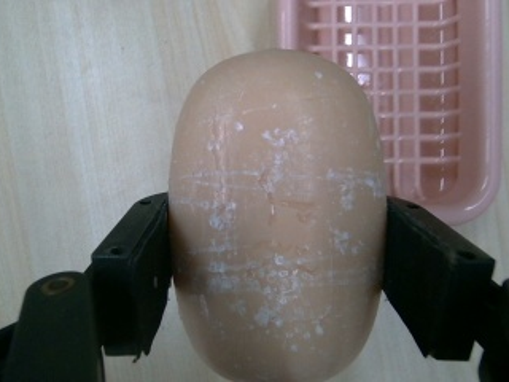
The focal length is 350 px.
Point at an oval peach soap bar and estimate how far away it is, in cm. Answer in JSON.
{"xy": [275, 218], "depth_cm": 7.0}
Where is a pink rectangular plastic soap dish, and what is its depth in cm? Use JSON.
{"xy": [417, 46], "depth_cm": 14.6}
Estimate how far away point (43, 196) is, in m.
0.171
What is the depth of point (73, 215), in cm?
17.0
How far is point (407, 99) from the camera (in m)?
0.148
